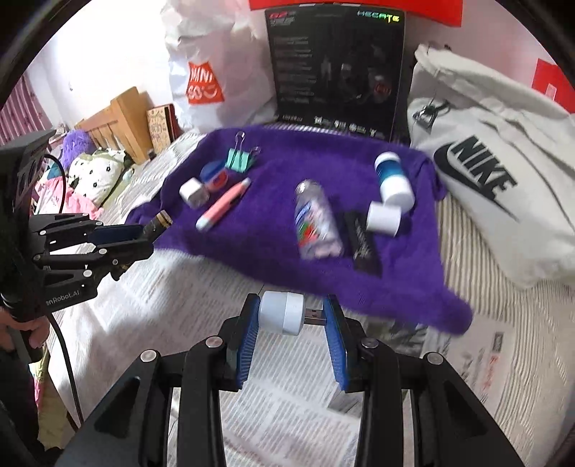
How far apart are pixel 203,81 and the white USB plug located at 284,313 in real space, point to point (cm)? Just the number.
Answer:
36.8
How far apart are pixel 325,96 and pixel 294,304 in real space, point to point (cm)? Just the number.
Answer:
33.6
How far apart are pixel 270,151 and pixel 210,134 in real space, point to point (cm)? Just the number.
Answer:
11.5
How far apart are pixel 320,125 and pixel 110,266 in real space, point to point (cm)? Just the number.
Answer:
37.3
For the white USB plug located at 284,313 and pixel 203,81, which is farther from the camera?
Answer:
pixel 203,81
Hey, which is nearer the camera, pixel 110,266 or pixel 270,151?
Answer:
pixel 110,266
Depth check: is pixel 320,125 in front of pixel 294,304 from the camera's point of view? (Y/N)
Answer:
N
